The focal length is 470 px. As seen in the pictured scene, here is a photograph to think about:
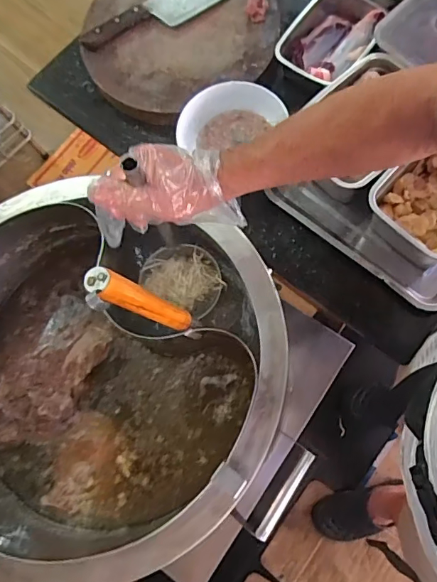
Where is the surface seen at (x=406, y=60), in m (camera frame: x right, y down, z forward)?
(0.282, -0.344, 0.657)

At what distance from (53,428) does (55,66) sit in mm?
595

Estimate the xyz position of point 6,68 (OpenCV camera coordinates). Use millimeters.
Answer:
(-669, -728, 1592)

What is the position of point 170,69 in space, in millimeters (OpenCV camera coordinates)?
(-72, -361, 762)

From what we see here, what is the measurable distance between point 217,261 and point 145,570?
0.394 metres

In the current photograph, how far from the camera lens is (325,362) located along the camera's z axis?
1069 millimetres

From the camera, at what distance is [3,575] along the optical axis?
0.555 meters

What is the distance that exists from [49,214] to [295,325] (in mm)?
596

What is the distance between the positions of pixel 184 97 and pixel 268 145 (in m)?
0.342

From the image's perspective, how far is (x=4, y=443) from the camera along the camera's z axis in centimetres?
72.2

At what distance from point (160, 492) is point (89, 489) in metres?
0.101

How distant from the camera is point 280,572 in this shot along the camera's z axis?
1198 mm

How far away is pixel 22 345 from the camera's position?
751 millimetres

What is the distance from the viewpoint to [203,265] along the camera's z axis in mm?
709

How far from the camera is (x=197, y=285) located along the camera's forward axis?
0.704 m

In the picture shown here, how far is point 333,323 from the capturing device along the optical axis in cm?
103.0

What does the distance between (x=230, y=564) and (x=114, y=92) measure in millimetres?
1107

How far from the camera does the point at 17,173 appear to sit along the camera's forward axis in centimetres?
150.6
